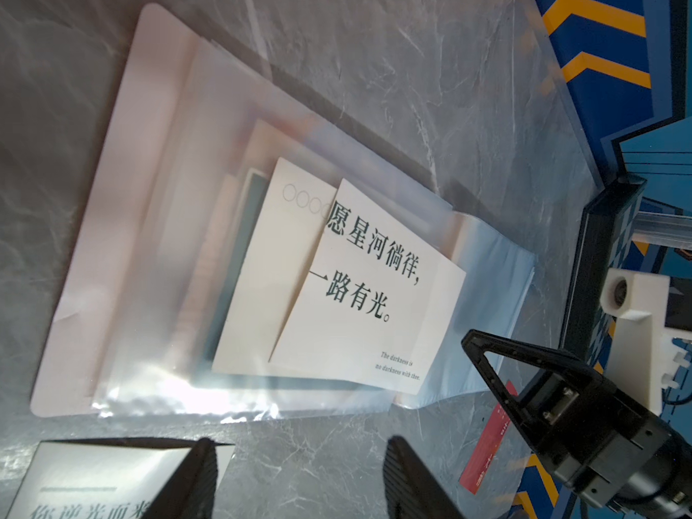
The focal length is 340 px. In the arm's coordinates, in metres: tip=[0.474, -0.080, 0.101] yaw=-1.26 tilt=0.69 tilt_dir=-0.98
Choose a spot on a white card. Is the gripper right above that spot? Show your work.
White card: pixel (377, 301)
Where the gripper would land: (195, 340)
Offset right in the picture ~ 0.106 m
Offset up in the picture ~ -0.006 m (measured in the arm's xy plane; from this camera angle, the point appears above the landing spot)
Picture right, in the arm's axes = (cos(yaw), sin(yaw)) = (cos(-1.26), sin(-1.26)) = (0.306, -0.952)
Picture up, in the arm's axes = (-sin(yaw), cos(yaw)) = (0.952, 0.306)
Move = offset right * picture right + offset up * picture up = 0.106 * (0.306, -0.952) + (-0.006) * (0.952, 0.306) = (0.027, -0.103) m
Target = tip + move = (0.474, -0.080) + (0.027, -0.103) = (0.501, -0.183) m
Distance to move = sqrt(0.027**2 + (-0.103)**2) = 0.106 m
Lined up (within 0.02 m)? 0.106 >= 0.02, so no
